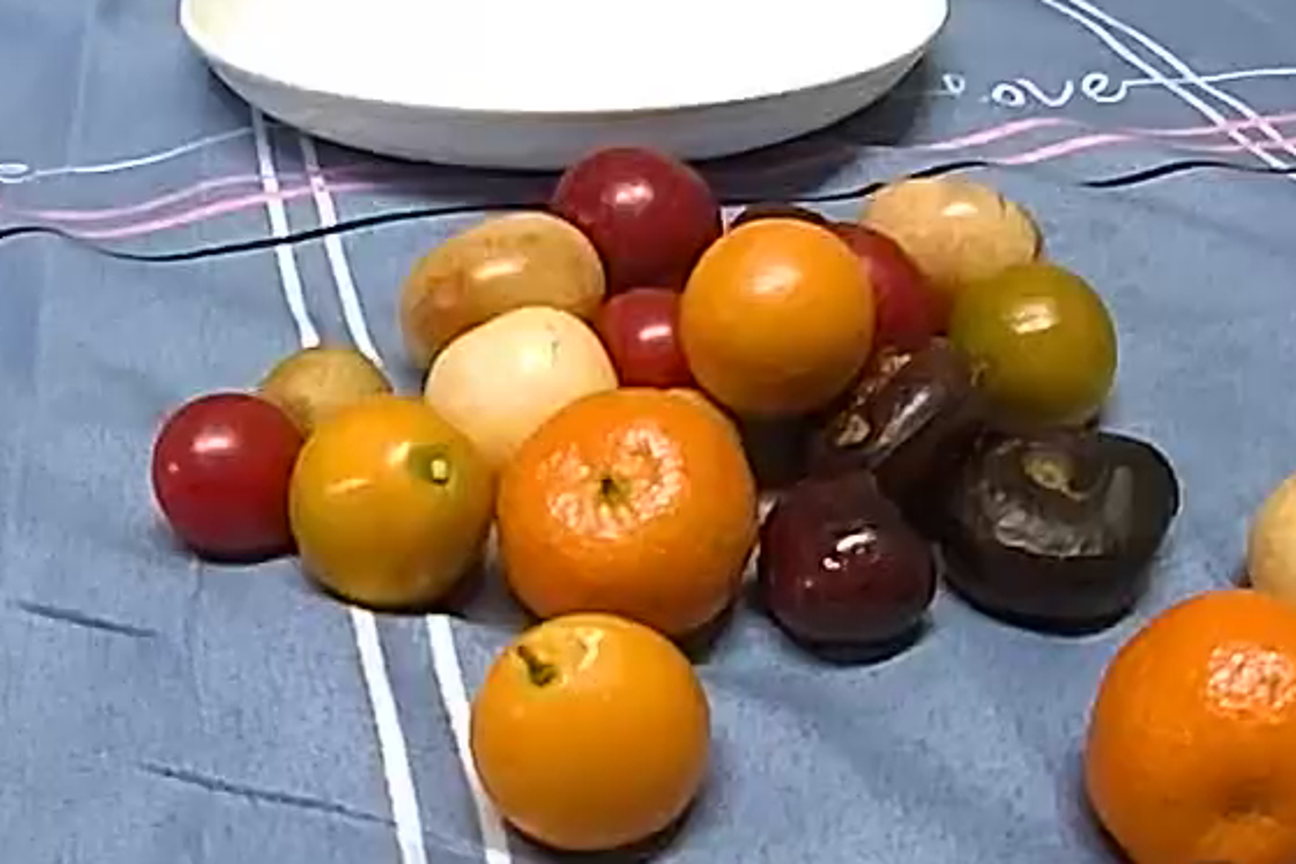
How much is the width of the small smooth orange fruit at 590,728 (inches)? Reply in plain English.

From the image, the width of the small smooth orange fruit at 590,728 is estimated at 1.3 inches.

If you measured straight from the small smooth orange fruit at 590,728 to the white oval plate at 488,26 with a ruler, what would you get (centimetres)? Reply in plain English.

In the real scene, the small smooth orange fruit at 590,728 and the white oval plate at 488,26 are separated by 36.0 centimetres, point to point.

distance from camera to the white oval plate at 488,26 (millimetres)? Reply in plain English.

The distance between the lens and the white oval plate at 488,26 is 497 millimetres.

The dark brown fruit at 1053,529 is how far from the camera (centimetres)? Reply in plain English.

The estimated depth of the dark brown fruit at 1053,529 from the camera is 24.5 centimetres.

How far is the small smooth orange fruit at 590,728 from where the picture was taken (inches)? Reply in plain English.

The distance between the lens and the small smooth orange fruit at 590,728 is 7.7 inches.

